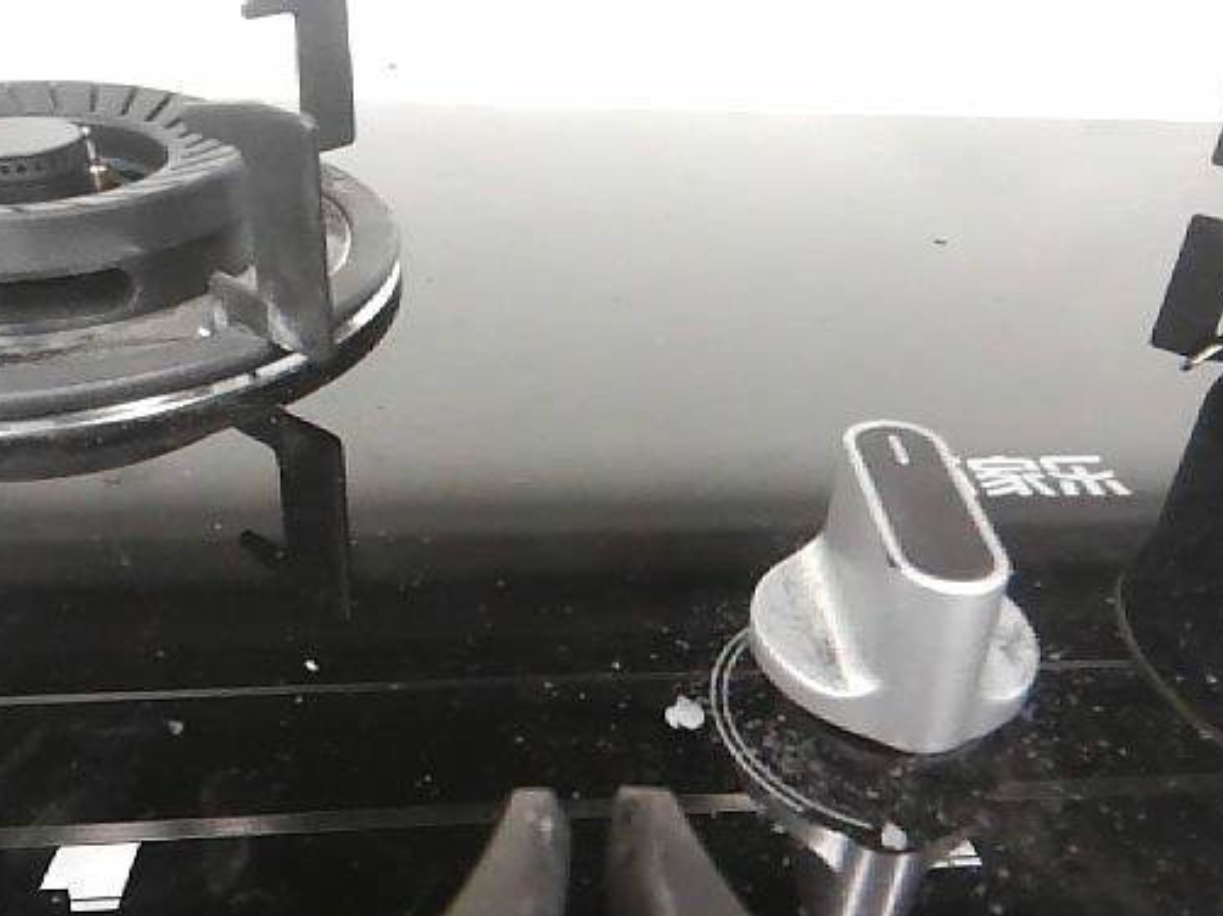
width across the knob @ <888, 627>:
38 millimetres
